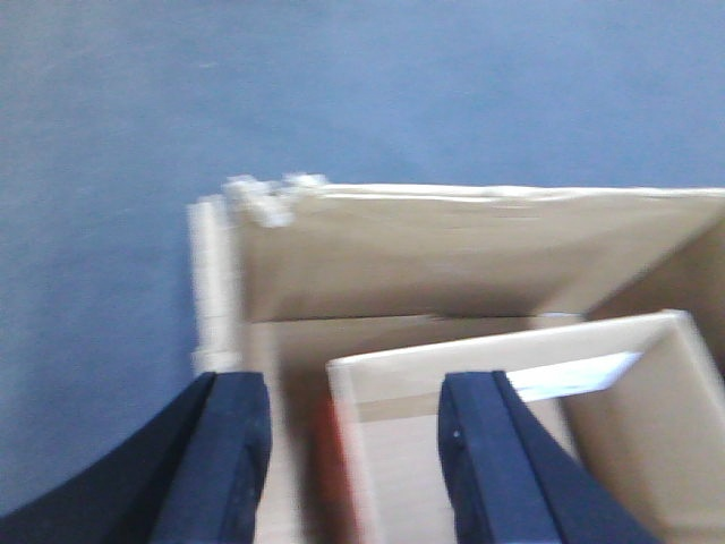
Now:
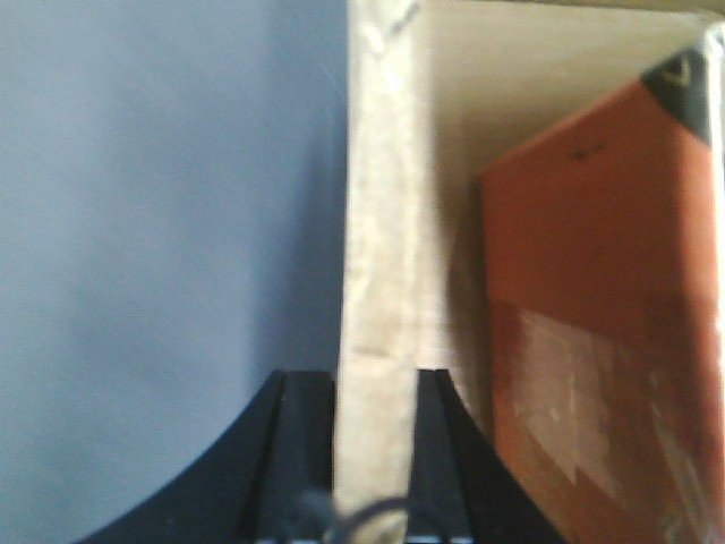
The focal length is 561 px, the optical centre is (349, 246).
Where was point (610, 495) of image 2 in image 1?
out of view
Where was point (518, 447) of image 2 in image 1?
out of view
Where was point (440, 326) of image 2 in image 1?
[277, 488]
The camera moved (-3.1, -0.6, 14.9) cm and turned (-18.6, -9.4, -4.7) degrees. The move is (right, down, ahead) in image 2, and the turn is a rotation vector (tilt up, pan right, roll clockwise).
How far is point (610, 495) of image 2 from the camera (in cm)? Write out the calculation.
Match in image 1: out of view, so can't triangulate
Depth by eye ≈ 13.8 cm
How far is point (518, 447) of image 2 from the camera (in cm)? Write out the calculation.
Match in image 1: out of view, so can't triangulate
Depth by eye ≈ 20.3 cm
